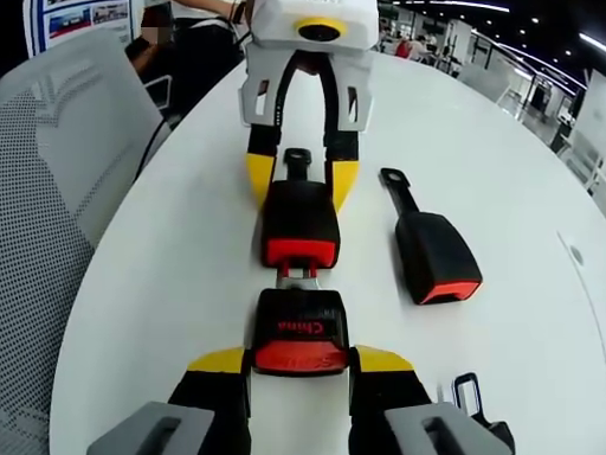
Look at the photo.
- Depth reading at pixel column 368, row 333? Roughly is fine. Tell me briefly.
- Relative to the camera, pixel column 368, row 333 sits at a depth of 14 centimeters.
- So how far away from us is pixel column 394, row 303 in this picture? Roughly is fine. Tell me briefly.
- The depth of pixel column 394, row 303 is 16 centimeters.
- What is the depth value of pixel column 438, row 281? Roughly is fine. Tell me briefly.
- The camera is separated from pixel column 438, row 281 by 14 centimeters.
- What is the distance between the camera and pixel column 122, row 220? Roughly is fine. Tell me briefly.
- Measured from the camera, pixel column 122, row 220 is 19 centimeters away.
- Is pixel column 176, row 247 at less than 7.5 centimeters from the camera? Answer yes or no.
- No.
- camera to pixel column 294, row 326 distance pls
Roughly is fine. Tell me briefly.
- Along the camera's viewing axis, pixel column 294, row 326 is 12 centimeters out.
